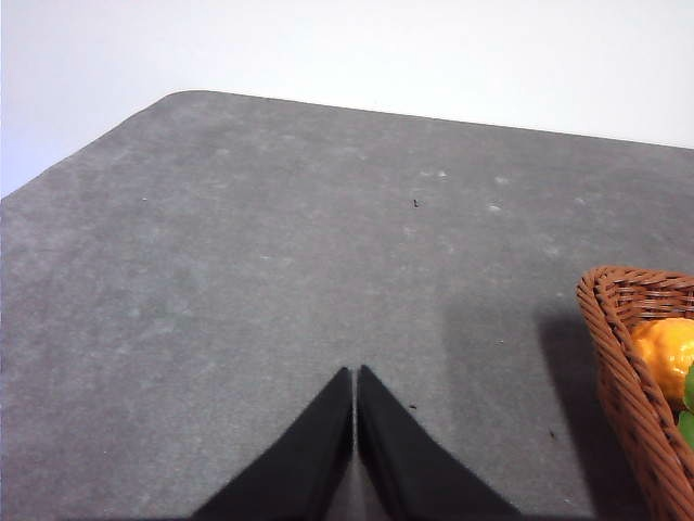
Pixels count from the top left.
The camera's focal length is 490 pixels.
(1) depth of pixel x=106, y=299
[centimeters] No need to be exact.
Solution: about 32 cm
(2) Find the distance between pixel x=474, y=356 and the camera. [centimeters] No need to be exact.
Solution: about 31 cm
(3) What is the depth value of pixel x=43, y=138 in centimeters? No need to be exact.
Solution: about 79 cm
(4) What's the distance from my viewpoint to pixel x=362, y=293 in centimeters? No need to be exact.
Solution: about 35 cm
